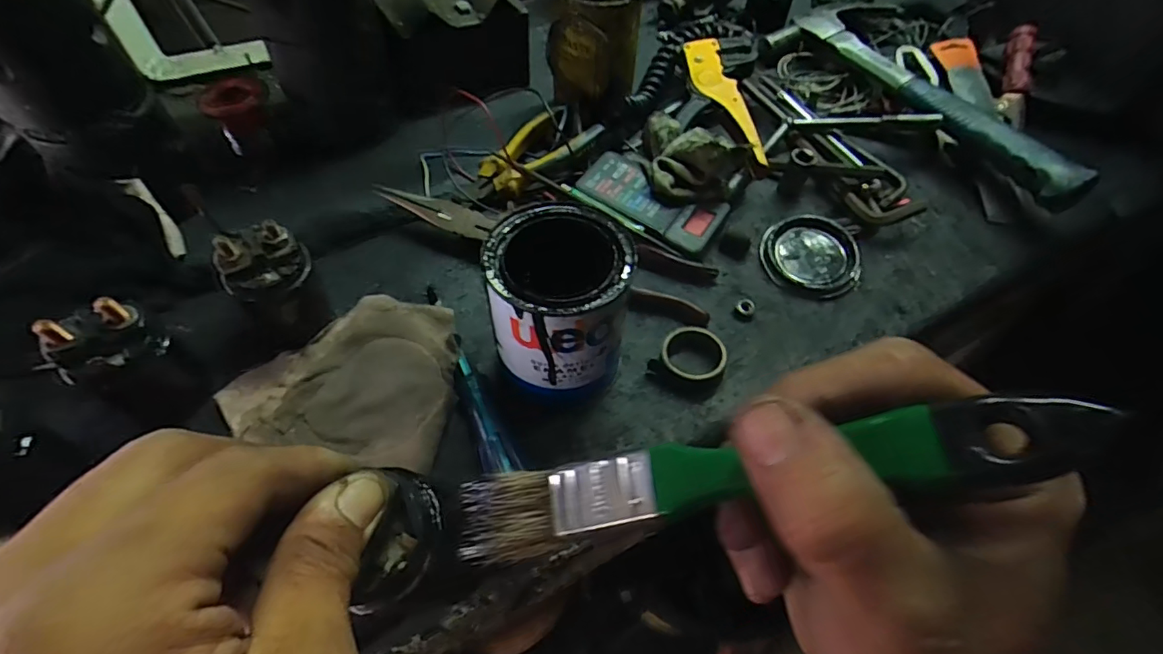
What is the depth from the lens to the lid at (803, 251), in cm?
41.7
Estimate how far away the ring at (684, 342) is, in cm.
36.4
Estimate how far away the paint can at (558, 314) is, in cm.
32.5
